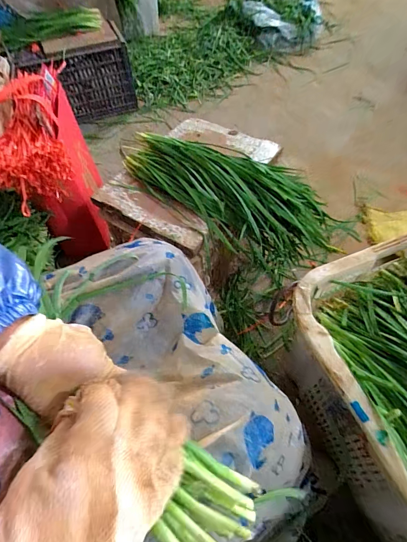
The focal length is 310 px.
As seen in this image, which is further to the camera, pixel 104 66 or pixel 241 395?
pixel 104 66

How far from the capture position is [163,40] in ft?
5.305

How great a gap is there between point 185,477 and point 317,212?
0.576 m

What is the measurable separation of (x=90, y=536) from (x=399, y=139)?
4.347ft

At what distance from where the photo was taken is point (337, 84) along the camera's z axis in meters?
1.378

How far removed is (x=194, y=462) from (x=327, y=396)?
1.127 feet

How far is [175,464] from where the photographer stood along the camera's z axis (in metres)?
0.228

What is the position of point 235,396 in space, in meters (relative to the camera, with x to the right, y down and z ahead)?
(0.033, 0.130, 0.320)

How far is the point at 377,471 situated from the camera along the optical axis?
17.45 inches

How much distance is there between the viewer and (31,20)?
3.897 ft

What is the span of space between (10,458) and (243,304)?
666 millimetres

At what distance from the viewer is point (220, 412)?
1.013ft

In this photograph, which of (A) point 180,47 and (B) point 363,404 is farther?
(A) point 180,47

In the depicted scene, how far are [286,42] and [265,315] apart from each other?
1.425 m

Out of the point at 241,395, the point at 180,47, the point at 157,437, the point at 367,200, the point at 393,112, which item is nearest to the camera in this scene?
the point at 157,437

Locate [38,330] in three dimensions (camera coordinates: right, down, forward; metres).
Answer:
(-0.140, 0.051, 0.263)

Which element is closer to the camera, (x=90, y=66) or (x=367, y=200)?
(x=367, y=200)

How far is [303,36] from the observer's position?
1.518 m

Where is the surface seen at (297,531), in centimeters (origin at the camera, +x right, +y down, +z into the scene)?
(15.7, 43.4, 51.6)

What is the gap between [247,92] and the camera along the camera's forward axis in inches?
55.35

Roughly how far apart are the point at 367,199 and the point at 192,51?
45.46 inches

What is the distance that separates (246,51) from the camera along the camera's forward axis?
1505mm

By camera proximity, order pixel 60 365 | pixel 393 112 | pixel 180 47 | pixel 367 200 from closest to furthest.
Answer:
pixel 60 365 < pixel 367 200 < pixel 393 112 < pixel 180 47
